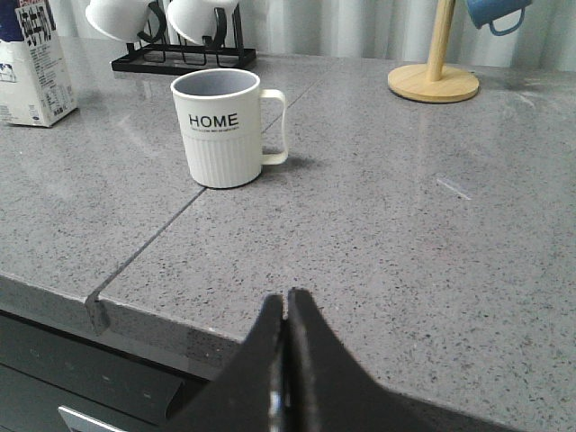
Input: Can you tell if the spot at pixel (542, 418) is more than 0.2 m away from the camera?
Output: Yep
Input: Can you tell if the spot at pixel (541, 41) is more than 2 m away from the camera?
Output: Nope
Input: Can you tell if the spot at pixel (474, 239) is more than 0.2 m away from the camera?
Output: Yep
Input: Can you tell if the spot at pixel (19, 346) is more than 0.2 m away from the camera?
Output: Yep
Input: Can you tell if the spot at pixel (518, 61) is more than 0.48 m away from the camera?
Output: Yep
